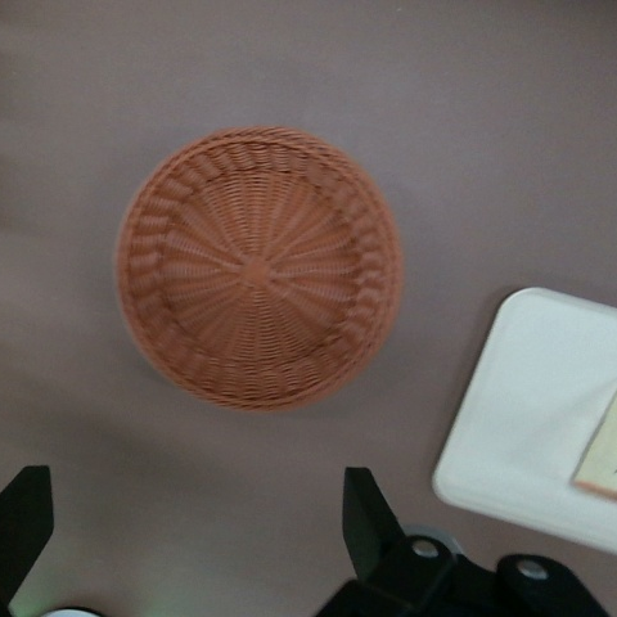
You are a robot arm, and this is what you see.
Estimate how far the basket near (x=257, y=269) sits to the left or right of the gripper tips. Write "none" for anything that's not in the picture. right 1.4 in
